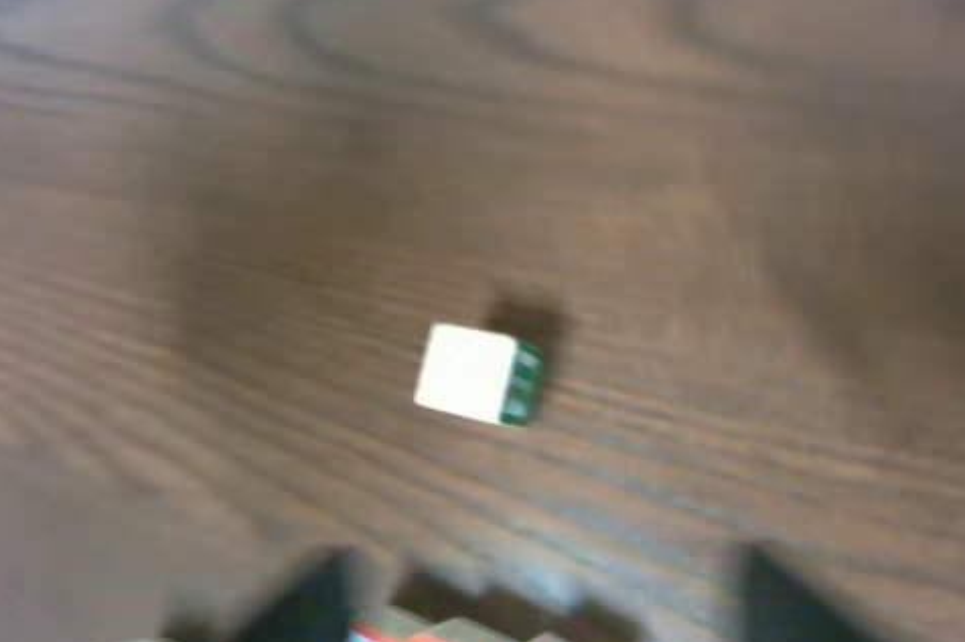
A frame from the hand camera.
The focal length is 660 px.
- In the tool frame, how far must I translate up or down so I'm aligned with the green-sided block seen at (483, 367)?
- down: 2.7 cm
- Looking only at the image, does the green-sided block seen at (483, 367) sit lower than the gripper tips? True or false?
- false
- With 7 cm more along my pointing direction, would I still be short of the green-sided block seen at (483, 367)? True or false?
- true
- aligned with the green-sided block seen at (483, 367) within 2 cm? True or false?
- false
